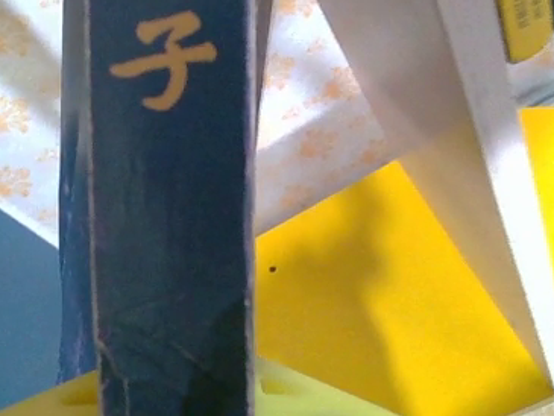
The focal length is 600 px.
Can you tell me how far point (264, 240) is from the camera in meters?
0.511

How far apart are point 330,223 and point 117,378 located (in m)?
0.444

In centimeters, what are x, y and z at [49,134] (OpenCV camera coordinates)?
(-24.3, -7.8, 60.9)

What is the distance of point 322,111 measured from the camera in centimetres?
72.8

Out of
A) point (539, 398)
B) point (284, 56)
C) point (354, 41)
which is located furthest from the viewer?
point (284, 56)

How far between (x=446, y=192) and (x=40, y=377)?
9.98 inches

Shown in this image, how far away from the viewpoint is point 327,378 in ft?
1.423

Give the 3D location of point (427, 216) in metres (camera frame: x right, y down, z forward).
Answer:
(0.110, 0.005, 0.465)

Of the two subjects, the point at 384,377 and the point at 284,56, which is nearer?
the point at 384,377

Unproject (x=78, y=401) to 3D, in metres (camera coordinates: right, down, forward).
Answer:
(-0.026, 0.025, 0.076)

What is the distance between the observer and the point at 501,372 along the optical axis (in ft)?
1.289

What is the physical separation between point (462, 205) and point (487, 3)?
0.531 ft

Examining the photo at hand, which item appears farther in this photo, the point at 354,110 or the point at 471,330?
the point at 354,110

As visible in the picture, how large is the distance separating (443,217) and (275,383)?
33.8cm

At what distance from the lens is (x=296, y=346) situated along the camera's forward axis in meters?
0.455

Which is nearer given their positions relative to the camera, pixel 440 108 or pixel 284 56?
pixel 440 108

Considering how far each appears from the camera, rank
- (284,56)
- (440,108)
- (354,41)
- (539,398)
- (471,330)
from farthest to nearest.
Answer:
(284,56) > (471,330) > (539,398) > (354,41) > (440,108)

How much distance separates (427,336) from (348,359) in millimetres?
56

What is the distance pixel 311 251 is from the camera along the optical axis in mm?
487

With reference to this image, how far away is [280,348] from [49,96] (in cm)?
33.7

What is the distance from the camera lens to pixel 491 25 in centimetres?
14.1

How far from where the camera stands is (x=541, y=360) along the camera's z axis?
34.7 centimetres

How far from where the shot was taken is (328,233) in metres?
0.489
